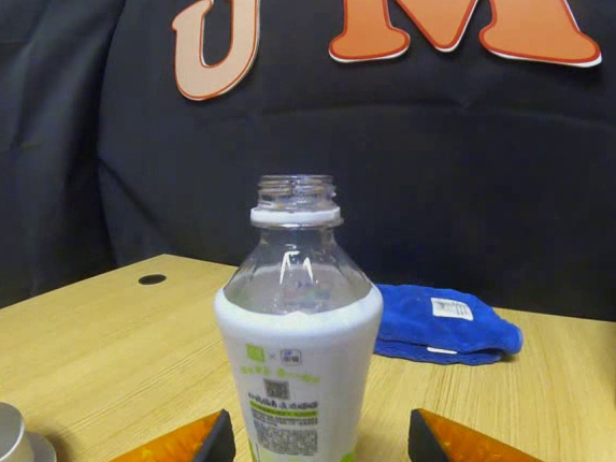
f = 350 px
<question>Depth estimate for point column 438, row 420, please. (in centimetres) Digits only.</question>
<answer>11.3</answer>
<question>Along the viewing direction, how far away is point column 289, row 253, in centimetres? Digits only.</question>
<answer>10.6</answer>
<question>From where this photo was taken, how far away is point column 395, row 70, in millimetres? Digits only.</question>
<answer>400</answer>
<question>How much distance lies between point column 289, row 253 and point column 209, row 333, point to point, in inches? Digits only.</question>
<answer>14.9</answer>
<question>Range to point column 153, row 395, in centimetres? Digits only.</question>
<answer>28.3</answer>
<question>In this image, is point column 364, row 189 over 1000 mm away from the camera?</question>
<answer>No</answer>
